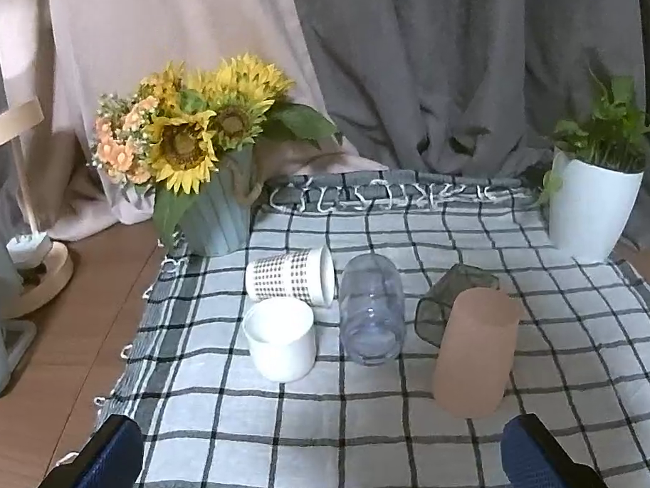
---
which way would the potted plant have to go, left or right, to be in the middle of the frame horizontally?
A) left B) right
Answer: A)
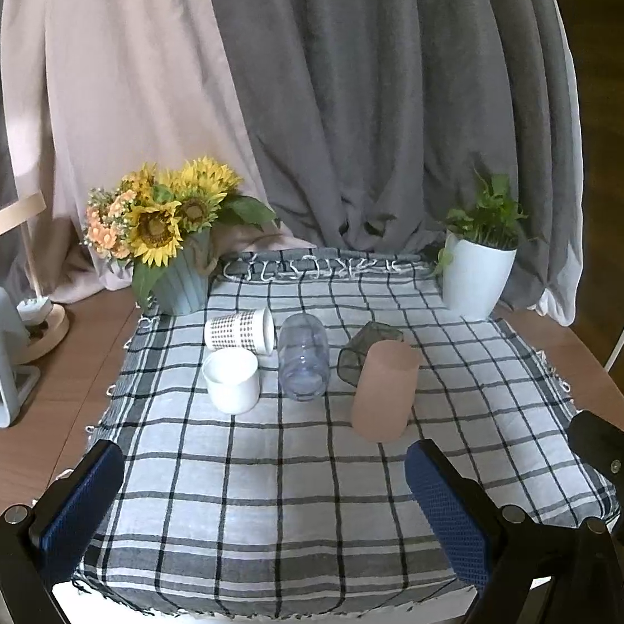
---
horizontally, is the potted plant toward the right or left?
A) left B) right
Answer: B)
